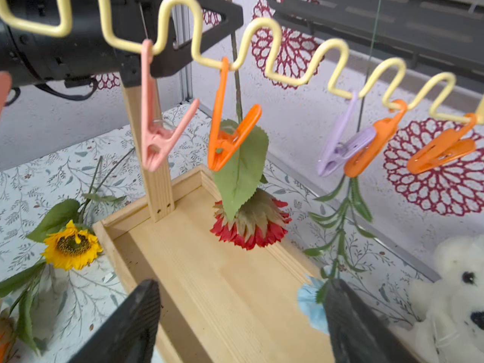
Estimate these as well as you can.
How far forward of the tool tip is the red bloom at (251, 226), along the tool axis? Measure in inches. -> approx. 7.9 in
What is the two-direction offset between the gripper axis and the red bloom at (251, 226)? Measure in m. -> right 0.010 m; down 0.149 m
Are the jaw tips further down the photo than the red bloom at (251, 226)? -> yes
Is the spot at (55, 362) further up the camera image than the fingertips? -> no
